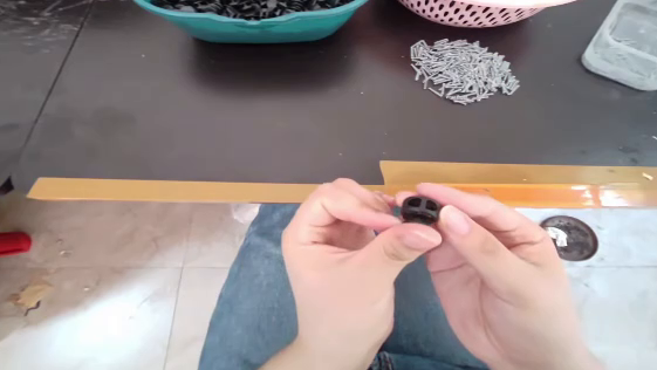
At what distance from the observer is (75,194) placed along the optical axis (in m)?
0.300

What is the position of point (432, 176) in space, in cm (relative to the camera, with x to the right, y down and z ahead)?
(8.7, -1.2, 31.9)

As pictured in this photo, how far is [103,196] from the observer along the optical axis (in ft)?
0.988

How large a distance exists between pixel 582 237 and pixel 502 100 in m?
1.015

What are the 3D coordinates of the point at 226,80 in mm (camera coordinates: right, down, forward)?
(-98, -132, 332)

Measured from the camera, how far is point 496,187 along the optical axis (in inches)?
12.59

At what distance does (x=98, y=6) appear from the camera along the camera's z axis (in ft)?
1.137

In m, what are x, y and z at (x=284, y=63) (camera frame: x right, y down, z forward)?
(-0.043, -0.157, 0.336)

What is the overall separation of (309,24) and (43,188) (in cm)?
27.9

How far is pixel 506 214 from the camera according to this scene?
0.200 m

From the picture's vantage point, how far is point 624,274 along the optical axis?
3.815 feet

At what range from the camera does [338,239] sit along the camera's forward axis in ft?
0.703

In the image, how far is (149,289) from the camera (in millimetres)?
1028

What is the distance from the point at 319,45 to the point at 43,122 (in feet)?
0.889

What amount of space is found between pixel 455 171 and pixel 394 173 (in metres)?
0.052

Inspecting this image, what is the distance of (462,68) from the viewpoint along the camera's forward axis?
33.9 centimetres
